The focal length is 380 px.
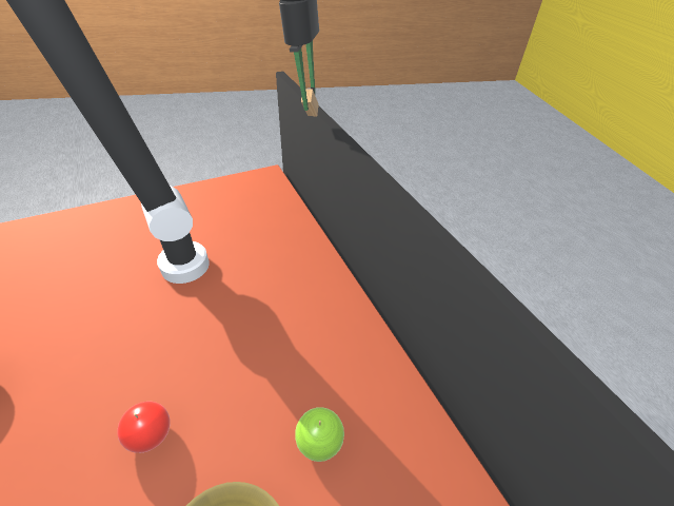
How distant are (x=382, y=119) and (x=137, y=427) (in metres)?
2.630

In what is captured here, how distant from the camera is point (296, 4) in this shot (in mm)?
546

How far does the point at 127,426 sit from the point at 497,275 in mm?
1537

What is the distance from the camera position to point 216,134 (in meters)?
2.517

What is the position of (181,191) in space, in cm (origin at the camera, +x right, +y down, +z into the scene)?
(-39.7, -15.8, 97.2)

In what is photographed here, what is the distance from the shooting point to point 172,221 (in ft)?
2.151

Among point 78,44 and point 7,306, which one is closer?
point 78,44

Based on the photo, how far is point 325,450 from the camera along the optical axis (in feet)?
1.616

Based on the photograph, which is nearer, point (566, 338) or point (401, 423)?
point (401, 423)

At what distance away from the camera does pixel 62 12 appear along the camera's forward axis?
438mm

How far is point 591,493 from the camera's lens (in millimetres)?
387

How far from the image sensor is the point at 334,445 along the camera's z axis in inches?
19.58

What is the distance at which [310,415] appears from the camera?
1.688ft

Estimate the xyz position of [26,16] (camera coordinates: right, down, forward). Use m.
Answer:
(-0.345, -0.263, 0.423)

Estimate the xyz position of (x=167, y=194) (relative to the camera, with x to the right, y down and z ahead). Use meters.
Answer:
(-0.285, -0.099, 0.641)

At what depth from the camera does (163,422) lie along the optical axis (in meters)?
0.516

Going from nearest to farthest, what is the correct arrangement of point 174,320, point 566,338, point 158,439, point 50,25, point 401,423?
point 50,25 < point 158,439 < point 401,423 < point 174,320 < point 566,338

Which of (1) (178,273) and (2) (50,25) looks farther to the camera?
(1) (178,273)

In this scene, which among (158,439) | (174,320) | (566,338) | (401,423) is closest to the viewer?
(158,439)

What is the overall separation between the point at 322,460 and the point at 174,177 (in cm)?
199.1

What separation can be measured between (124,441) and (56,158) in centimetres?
236.1

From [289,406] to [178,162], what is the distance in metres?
2.029

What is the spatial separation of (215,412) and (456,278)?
1.323 feet
